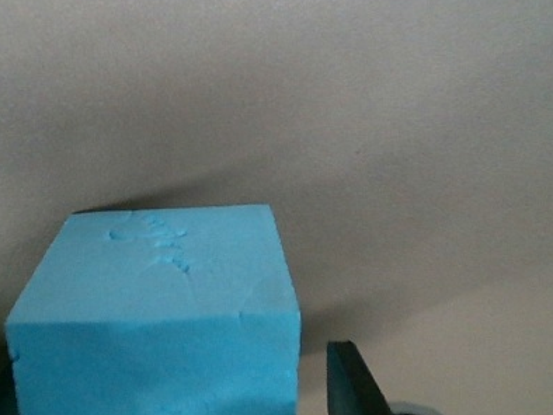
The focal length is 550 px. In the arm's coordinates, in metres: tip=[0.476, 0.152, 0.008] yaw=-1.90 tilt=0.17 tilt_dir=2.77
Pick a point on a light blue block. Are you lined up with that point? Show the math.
Light blue block: pixel (156, 370)
Going straight down, the gripper lands at: (177, 352)
Gap right in the picture ≈ -0.001 m
Gap up in the picture ≈ 0.029 m (measured in the arm's xy plane; from this camera angle, the point appears below the landing spot)
Picture right, in the arm's axes = (cos(yaw), sin(yaw)) = (cos(-1.90), sin(-1.90)) = (-0.323, -0.946)
Picture up, in the arm's axes = (-sin(yaw), cos(yaw)) = (0.946, -0.323)
Move = gap right × picture right + gap up × picture up = -0.001 × (-0.323, -0.946) + 0.029 × (0.946, -0.323) = (0.028, -0.008) m
Target = tip + move = (0.476, 0.152) + (0.028, -0.008) = (0.504, 0.144) m
Distance to move = √(0.028² + (-0.008)²) = 0.029 m
Lined up (within 0.02 m)? 0.029 ≥ 0.02, so no
